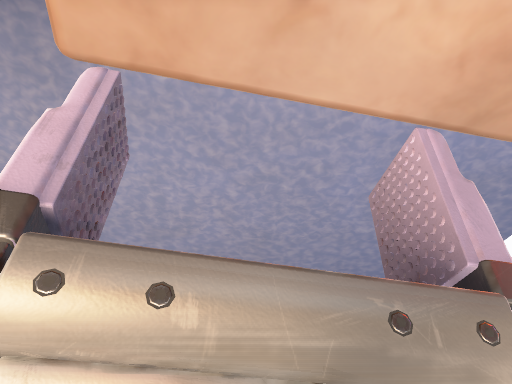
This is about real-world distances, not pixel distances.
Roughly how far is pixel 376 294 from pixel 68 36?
18.8 cm

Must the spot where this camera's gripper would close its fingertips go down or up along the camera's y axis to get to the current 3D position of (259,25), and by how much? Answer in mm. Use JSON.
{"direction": "up", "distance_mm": 62}

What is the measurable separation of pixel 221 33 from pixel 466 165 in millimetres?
1493

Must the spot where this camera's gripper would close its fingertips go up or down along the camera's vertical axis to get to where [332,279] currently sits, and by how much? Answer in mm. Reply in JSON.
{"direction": "down", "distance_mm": 34}

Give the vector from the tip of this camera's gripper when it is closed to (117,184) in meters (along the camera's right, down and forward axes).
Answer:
(-0.051, 0.015, -0.003)

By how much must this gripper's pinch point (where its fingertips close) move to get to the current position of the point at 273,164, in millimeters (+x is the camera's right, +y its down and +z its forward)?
(67, -91, 1320)

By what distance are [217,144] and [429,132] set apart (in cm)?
128.5

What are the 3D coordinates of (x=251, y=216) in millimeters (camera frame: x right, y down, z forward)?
(-21, 115, 1718)

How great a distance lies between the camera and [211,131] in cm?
133.2

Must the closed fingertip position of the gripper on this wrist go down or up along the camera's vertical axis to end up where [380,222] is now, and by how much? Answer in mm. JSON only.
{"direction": "down", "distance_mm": 29}

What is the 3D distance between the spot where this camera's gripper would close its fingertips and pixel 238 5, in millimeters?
78

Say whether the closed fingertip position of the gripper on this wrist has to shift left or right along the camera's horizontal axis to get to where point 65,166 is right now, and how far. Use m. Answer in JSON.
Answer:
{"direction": "left", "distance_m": 0.046}

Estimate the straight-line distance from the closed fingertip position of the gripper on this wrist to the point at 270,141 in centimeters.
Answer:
124.1

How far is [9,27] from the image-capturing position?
105.9cm

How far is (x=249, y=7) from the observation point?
0.168m

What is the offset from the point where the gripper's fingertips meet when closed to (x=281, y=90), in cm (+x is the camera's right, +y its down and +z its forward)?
(1.1, -3.8, 7.1)

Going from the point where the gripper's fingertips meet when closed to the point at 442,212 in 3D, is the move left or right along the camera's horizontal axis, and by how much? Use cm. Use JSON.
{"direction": "right", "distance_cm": 4.9}

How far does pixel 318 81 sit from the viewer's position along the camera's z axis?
7.74 inches

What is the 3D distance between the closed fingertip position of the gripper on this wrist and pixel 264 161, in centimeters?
131.3

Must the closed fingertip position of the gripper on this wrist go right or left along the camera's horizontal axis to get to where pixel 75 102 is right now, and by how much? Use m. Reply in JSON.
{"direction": "left", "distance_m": 0.050}
